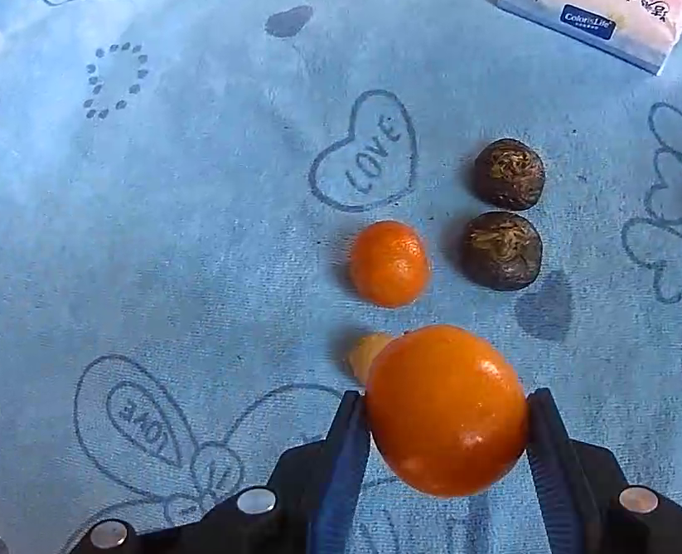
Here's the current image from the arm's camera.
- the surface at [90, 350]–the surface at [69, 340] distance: 0.016 meters
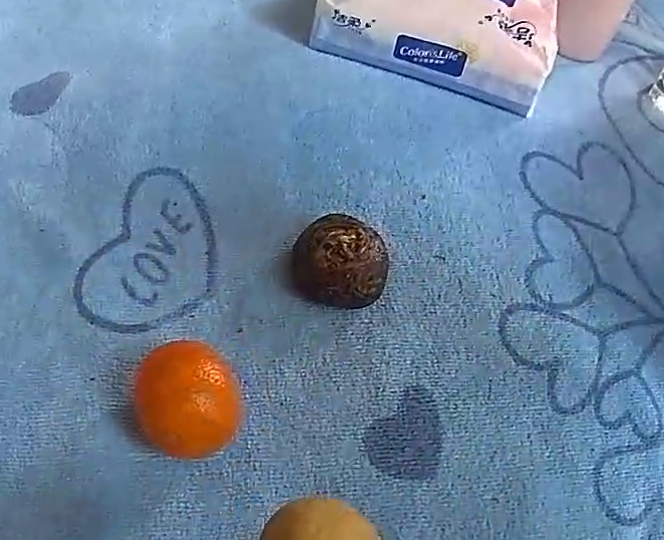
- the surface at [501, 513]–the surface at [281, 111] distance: 0.211 meters
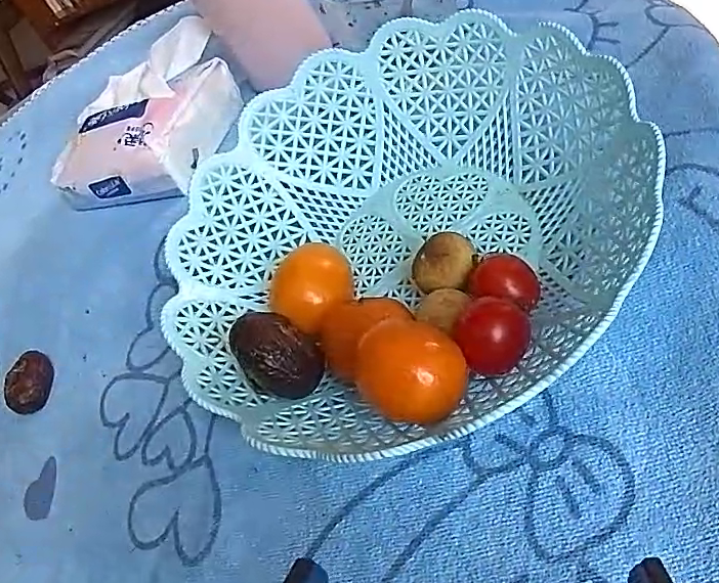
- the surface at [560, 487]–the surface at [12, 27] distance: 2.374 meters
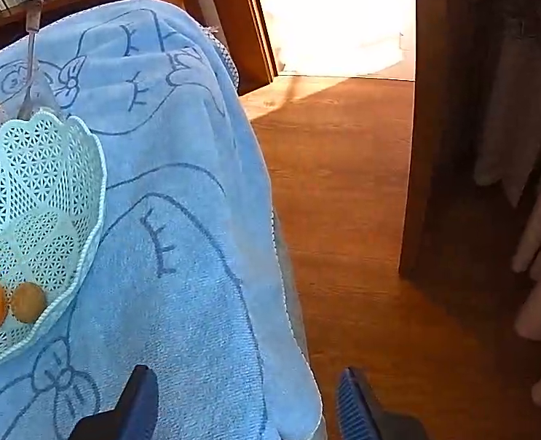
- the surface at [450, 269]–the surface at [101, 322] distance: 0.882 meters
